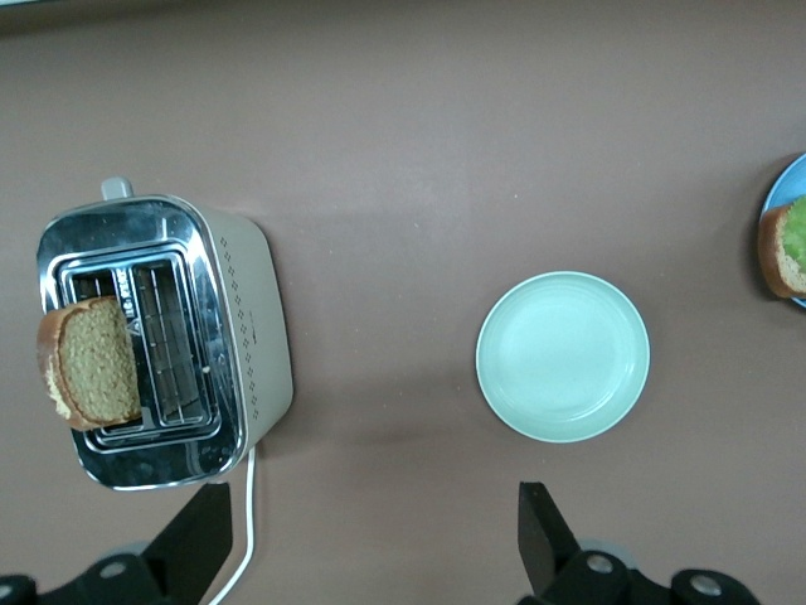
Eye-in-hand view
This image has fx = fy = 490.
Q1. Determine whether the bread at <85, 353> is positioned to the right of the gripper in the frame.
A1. No

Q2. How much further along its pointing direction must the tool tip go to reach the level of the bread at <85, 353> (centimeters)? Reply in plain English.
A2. Still 22.2 cm.

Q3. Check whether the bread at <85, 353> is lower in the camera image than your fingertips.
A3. No.

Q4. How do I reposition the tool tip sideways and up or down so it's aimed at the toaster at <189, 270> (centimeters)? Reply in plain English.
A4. Correction is 17.1 cm to the left and 7.2 cm up.

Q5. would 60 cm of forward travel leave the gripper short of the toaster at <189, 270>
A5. No

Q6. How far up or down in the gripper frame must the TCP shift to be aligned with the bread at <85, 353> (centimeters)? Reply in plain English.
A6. Shift 0.7 cm up to line up.

